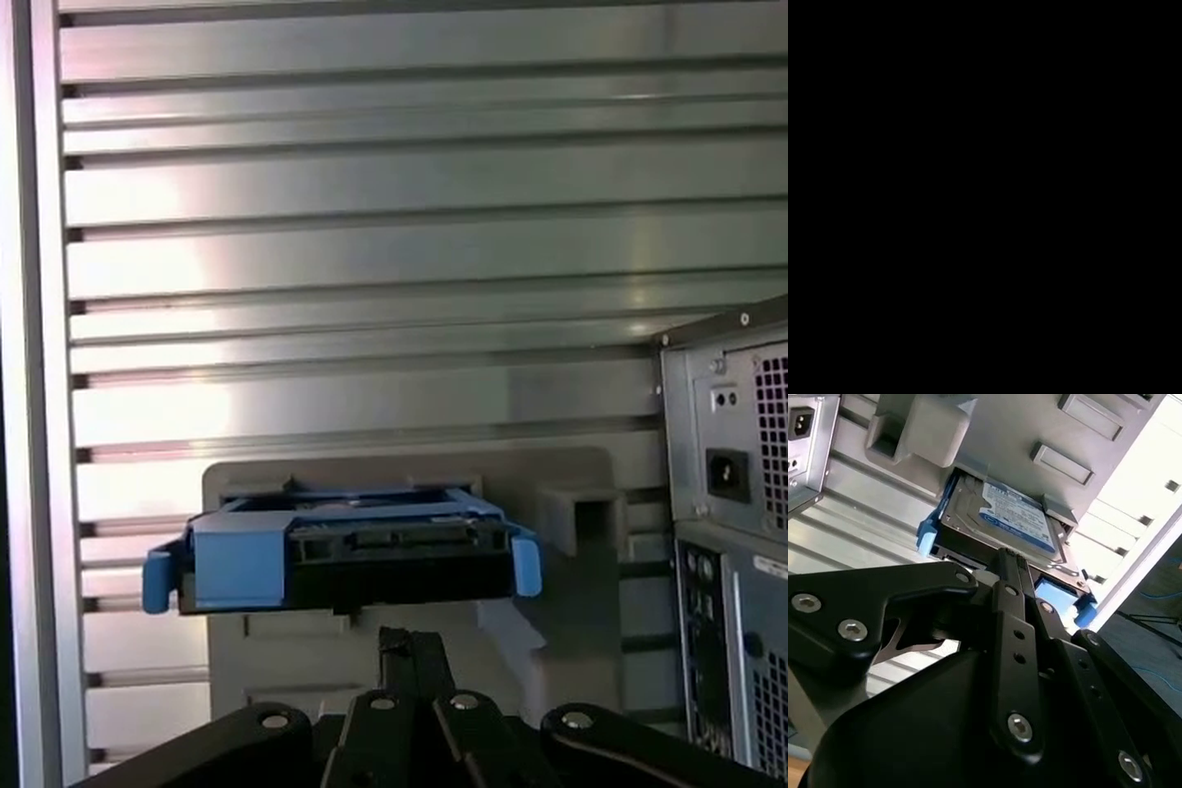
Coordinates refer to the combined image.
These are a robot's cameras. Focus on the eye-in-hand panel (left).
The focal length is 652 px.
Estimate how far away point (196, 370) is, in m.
0.349
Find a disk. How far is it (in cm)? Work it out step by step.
Pixel: (340, 557)
Edge pixels: (145, 558), (537, 546)
Size in pixels = sqrt((537 - 145)**2 + (558 - 546)**2) = 392 px
Actual size ~ 11.2 cm
Distance = focal length * actual size / size in pixels = 652 * 11.2 / 392 = 18.6 cm
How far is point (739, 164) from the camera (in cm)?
36.0
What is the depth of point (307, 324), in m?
0.351
